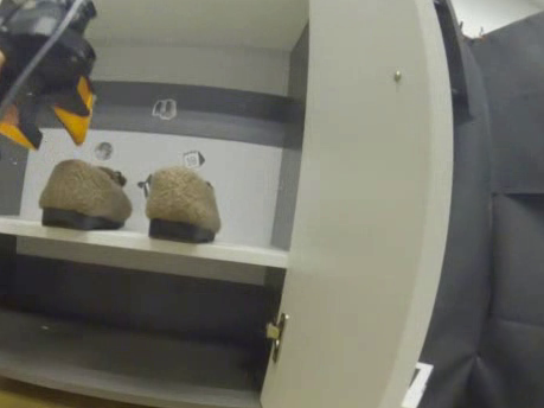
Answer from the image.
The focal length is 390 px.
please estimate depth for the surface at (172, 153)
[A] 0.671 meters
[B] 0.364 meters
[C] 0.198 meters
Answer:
[A] 0.671 meters
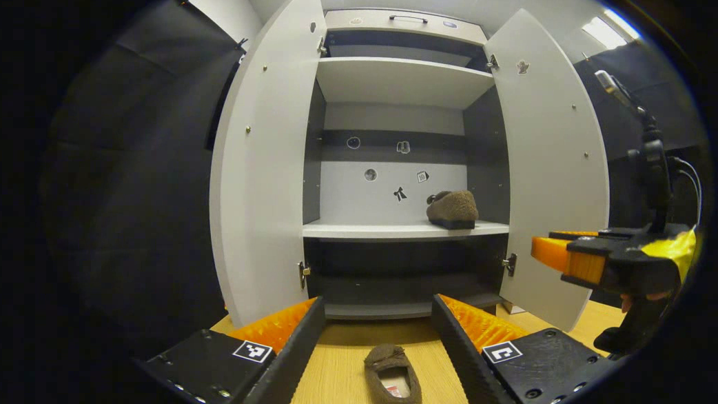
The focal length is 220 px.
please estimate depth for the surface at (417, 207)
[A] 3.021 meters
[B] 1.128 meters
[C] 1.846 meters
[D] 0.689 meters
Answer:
[D] 0.689 meters
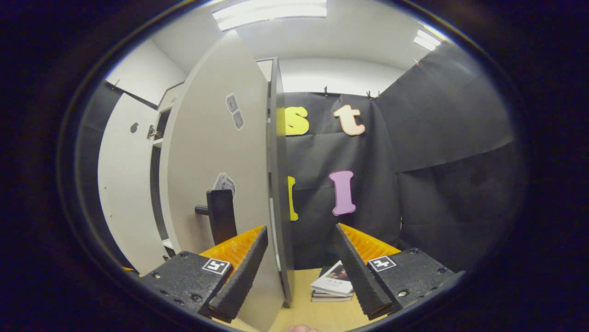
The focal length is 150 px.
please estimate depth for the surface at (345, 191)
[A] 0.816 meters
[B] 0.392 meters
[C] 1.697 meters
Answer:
[A] 0.816 meters
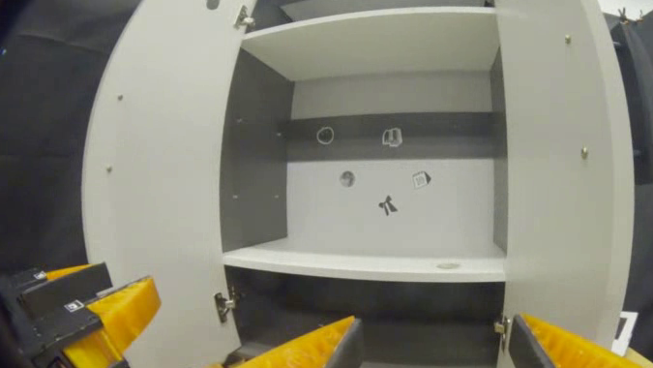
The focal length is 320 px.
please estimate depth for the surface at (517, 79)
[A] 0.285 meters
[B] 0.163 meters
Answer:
[A] 0.285 meters
